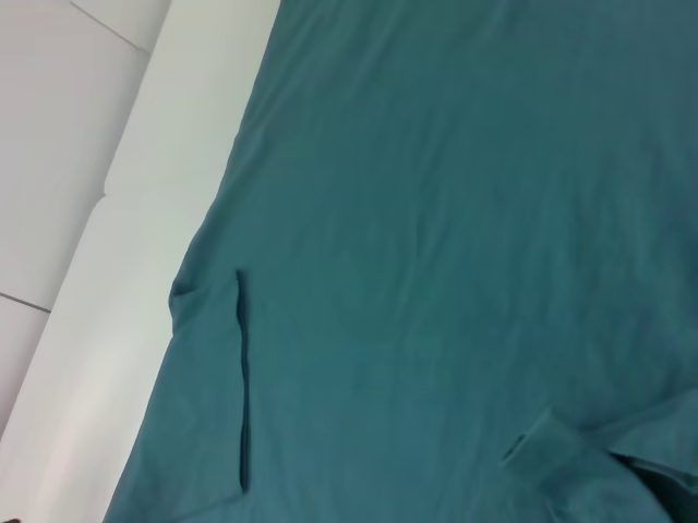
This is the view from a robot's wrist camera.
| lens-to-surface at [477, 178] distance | 420 mm |
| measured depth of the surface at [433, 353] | 389 mm |
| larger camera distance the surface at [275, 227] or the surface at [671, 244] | the surface at [275, 227] |
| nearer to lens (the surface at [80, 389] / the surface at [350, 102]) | the surface at [350, 102] |
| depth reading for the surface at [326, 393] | 439 mm |
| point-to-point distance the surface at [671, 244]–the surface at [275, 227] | 327 mm |
